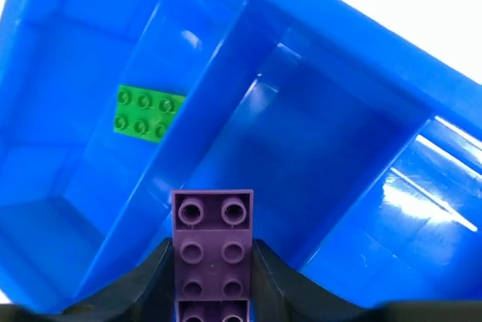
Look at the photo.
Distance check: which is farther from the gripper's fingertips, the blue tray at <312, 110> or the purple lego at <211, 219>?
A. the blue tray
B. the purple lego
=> A
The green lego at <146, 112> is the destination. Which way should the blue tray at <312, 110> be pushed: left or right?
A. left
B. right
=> A
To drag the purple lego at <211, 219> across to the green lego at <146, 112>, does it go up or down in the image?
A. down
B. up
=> B
